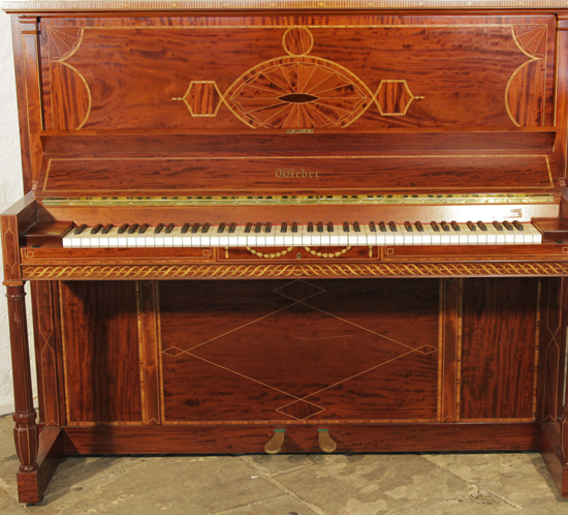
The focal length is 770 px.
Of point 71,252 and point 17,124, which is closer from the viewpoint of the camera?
point 71,252

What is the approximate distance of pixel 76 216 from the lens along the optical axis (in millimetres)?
2593

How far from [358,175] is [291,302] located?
0.52 m

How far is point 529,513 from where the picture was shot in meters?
2.48

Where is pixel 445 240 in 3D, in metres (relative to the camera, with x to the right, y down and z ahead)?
(0.50, -0.05, 2.38)

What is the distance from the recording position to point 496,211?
2570 millimetres

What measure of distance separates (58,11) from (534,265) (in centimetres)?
175

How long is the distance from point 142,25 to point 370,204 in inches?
38.3

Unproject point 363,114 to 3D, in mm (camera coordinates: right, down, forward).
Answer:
(269, -488, 2631)

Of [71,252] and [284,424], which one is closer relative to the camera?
[71,252]

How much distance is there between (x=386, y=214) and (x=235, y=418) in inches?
37.5

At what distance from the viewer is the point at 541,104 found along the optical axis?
2.63 metres

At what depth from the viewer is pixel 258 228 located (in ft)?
8.19

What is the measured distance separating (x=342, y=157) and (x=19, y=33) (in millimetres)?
1157

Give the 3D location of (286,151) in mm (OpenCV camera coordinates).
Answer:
(9, -360, 2631)

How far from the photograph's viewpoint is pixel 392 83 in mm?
2620

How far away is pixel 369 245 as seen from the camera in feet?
7.85

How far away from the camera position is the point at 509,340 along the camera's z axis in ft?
9.12

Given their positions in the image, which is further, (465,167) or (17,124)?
(17,124)

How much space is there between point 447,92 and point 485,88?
13cm

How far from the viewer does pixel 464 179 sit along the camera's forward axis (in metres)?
2.58
